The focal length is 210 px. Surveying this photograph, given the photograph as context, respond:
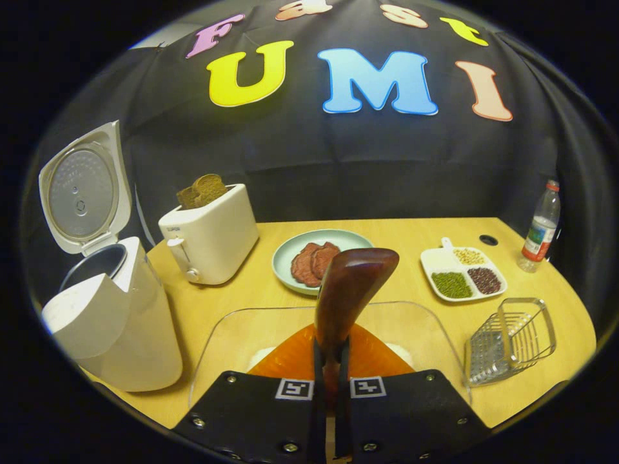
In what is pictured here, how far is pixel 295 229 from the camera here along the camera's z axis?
0.57 metres

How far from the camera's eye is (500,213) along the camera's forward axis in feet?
1.69

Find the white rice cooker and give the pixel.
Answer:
(115, 322)

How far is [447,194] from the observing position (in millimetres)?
532

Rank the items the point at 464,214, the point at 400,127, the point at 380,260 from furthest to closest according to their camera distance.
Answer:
the point at 464,214 > the point at 400,127 > the point at 380,260

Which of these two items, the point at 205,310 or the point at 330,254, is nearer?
the point at 205,310

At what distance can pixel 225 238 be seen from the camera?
1.223 feet

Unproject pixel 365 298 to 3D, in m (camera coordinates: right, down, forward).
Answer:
(0.023, 0.032, 0.081)

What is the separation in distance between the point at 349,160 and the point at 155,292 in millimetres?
574

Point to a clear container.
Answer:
(224,341)

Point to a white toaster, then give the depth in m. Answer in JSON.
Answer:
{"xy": [211, 232], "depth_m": 0.334}

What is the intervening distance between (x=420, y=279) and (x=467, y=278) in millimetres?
93

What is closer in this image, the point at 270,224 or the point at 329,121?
the point at 329,121

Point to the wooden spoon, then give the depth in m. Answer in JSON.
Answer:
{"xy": [350, 290], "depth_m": 0.079}

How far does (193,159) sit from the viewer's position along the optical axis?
0.59 meters

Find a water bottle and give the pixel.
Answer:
[540, 225]

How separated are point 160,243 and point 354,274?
0.76 metres

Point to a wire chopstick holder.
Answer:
(511, 338)

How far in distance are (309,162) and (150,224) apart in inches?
28.49

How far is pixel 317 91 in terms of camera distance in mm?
458

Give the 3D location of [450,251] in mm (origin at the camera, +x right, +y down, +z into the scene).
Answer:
(303, 48, 369)

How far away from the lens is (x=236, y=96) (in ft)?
1.58

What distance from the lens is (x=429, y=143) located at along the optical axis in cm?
47.1
